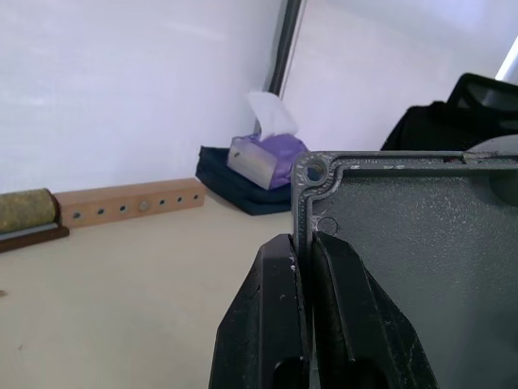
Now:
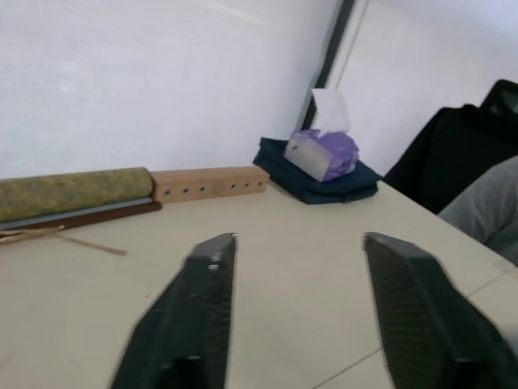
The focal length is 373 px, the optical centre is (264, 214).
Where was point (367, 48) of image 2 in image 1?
[321, 49]
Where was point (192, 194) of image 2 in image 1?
[109, 214]
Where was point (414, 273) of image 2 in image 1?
on the gripper
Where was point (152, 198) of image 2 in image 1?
[58, 224]
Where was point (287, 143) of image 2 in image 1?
[229, 150]
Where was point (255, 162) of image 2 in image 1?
[196, 174]
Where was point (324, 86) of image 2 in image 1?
[277, 92]
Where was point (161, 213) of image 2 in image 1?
[68, 240]
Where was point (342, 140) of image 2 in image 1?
[288, 142]
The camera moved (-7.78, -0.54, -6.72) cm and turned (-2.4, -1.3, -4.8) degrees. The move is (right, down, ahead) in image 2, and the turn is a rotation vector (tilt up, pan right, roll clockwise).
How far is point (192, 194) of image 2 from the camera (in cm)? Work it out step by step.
Same point in image 1: (109, 214)
Lens distortion: small
Corrected for the turn = (109, 214) rotated by (2.4, 1.3, 4.8) degrees = (120, 186)
Disparity in x = 120 - 192 = -72 px
Pixels from centre = 120 - 264 = -144 px
Depth = (focal length * move right - pixels from centre * move ahead) / disparity = (373 * (-7.78) - (-144) * (-6.72)) / (-72) = (-2901.94 - 967.68) / (-72) = -3869.62 / (-72) = 53.7 cm
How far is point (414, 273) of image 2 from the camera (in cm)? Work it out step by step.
Same point in image 1: it moves with the camera, so can't triangulate
Depth ~ 7.3 cm
